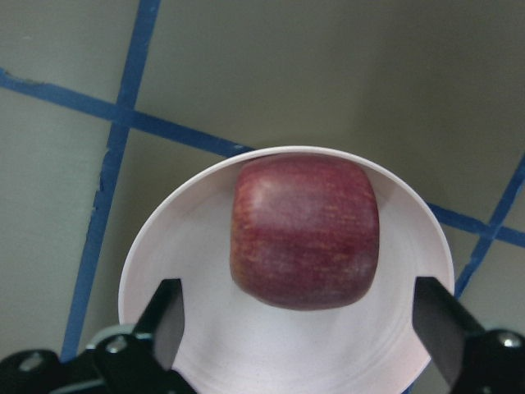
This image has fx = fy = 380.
The bowl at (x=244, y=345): still ahead of the fingertips after they advance 100mm in the direction they face? True or false?
False.
Sideways and up-down adjustment to point the claw at the bowl, in mm?
30mm left, then 80mm down.
